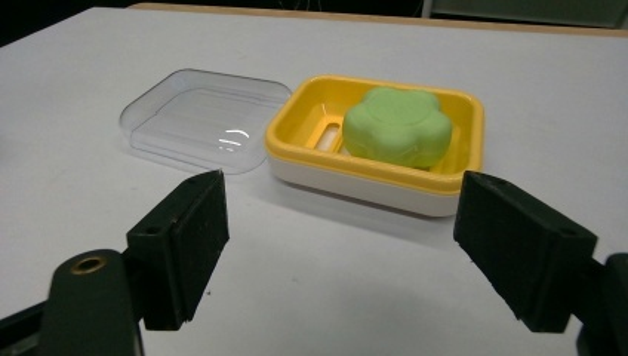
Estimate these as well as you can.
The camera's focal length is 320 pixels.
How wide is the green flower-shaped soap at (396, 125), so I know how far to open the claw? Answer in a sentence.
Edge to edge, the green flower-shaped soap at (396, 125) spans 6.1 cm.

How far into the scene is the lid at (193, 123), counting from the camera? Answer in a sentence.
From the lens, the lid at (193, 123) is about 27.9 cm away.

